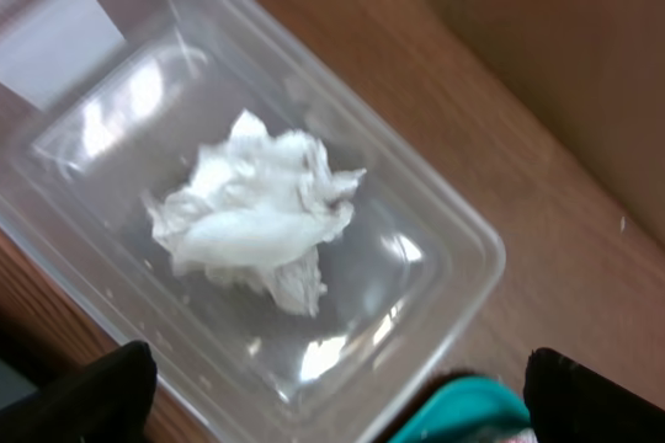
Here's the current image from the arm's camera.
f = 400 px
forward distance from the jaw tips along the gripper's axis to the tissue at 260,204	20 cm
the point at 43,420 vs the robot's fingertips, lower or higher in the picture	lower
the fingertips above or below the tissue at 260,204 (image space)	below
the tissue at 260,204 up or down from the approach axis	down
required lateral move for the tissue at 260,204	left
